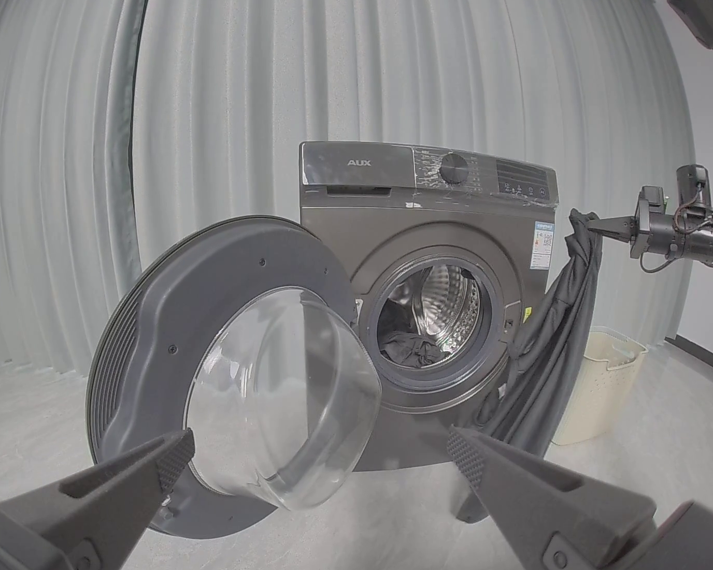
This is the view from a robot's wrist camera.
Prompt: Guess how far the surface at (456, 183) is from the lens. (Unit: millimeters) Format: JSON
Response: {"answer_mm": 510}

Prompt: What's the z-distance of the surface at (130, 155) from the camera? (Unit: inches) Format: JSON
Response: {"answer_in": 28.8}

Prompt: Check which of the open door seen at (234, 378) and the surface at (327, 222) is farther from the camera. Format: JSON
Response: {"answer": "surface at (327, 222)"}

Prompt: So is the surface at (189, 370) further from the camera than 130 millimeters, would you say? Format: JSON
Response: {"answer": true}

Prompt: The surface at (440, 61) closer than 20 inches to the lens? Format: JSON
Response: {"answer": false}

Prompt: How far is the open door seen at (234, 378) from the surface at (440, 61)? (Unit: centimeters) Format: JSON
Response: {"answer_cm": 125.6}

